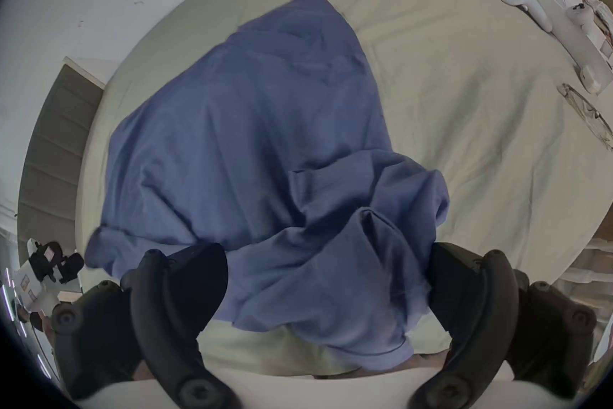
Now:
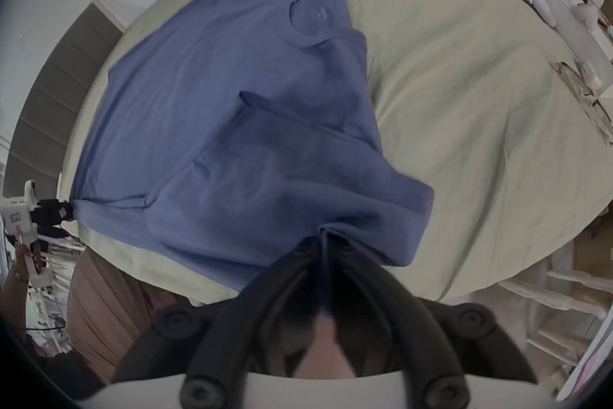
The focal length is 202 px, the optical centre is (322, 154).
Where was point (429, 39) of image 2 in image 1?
[460, 108]
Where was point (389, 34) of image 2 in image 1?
[423, 111]
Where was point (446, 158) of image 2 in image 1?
[486, 236]
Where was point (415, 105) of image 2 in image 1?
[460, 196]
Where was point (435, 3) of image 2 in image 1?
[451, 49]
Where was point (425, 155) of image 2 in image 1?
[472, 239]
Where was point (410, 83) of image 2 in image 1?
[454, 172]
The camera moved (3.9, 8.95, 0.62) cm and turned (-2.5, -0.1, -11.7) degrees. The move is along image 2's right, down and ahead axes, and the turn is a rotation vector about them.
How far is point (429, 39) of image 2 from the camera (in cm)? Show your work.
Same point in image 1: (460, 108)
Lens distortion: too large to triangulate
Depth ≈ 16.1 cm
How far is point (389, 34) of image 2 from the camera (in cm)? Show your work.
Same point in image 1: (423, 111)
Lens distortion: too large to triangulate
Depth ≈ 17.0 cm
